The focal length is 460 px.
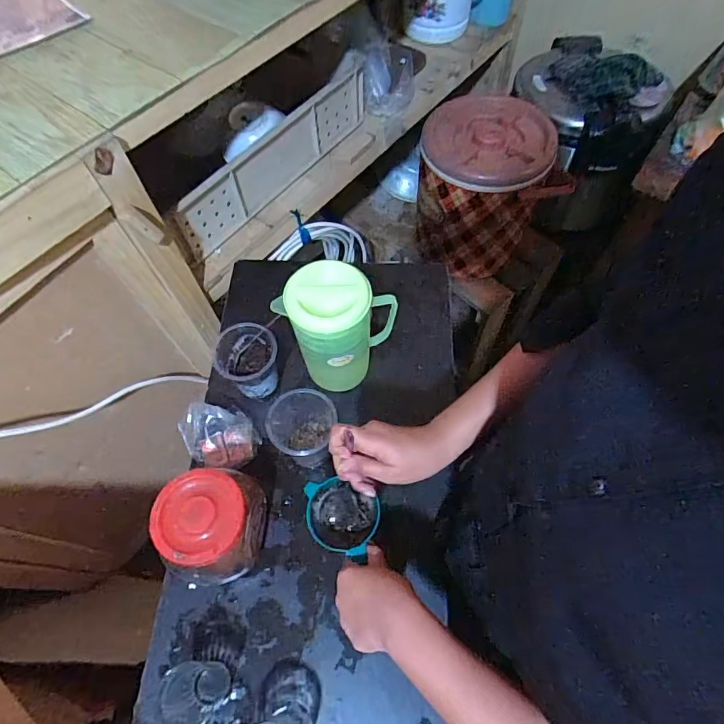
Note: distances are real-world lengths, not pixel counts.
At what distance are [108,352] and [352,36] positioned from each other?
86.5 centimetres

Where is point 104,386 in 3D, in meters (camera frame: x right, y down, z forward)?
(-0.457, 0.044, 0.820)

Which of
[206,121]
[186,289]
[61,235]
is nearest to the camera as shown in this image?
[61,235]

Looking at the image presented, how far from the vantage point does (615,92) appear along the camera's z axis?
3.410 ft

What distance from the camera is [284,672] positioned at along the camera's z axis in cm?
56.6

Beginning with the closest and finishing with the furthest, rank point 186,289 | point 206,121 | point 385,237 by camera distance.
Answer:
point 186,289
point 206,121
point 385,237

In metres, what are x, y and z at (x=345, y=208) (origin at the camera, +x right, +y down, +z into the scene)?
(-0.057, -0.529, 1.598)

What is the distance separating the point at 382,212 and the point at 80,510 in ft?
4.023

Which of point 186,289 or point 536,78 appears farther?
point 536,78

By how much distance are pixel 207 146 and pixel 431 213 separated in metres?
0.512

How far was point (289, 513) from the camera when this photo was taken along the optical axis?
0.659m

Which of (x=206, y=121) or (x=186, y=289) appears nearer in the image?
(x=186, y=289)

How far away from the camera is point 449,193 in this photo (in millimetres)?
947

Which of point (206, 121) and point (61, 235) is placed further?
point (206, 121)

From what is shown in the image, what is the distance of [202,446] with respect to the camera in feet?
2.215

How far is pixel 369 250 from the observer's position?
1.499 metres

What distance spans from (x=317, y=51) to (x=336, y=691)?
1.109 m

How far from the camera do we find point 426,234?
42.51 inches

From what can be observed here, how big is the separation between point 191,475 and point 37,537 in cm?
58.6

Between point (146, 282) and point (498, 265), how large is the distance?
781mm

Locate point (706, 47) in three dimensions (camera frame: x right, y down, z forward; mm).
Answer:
(919, -838, 1235)

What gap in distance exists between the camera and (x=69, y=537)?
957 millimetres

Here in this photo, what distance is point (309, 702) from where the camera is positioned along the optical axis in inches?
21.78
